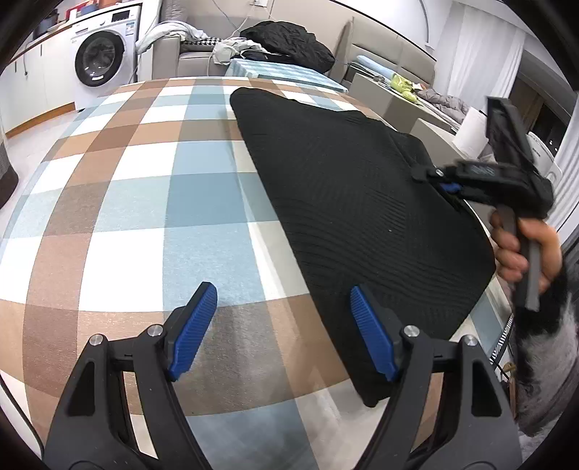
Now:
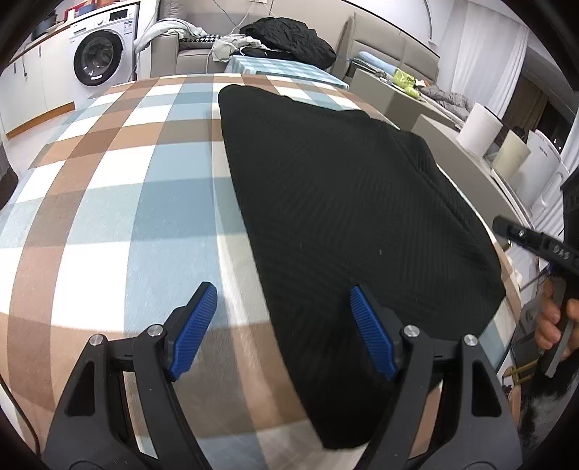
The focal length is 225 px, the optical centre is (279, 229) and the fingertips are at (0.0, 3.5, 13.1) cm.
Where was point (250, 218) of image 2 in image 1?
[281, 207]
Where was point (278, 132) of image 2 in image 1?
[293, 134]
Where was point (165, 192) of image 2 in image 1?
[193, 184]
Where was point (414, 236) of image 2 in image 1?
[416, 228]
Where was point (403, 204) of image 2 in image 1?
[405, 200]
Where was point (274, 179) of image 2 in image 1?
[296, 174]
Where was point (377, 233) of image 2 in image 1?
[386, 223]
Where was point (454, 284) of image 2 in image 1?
[453, 270]
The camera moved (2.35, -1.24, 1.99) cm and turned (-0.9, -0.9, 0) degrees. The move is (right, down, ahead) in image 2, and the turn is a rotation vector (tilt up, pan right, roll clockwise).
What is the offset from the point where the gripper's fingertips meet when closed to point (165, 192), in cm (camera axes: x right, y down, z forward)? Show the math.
In image 1: (193, 184)
Lens distortion: too large to triangulate
Depth by eye ≈ 17.7 cm
Right of the camera ≈ -9.9 cm
Down from the camera ≈ -3.2 cm
Offset = (right, down, depth) - fingertips = (-9.9, -3.2, 17.7) - (0.0, 3.5, 13.1) = (-9.9, -6.7, 4.6) cm
Between the fingers? no
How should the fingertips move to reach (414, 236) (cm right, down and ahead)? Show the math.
In image 1: (416, 228)
Lens distortion: too large to triangulate
Depth by eye ≈ 18.4 cm
Right of the camera ≈ 12.7 cm
Down from the camera ≈ 0.7 cm
Offset = (right, down, depth) - fingertips = (12.7, 0.7, 18.4) - (0.0, 3.5, 13.1) = (12.7, -2.8, 5.3) cm
Between the fingers? no
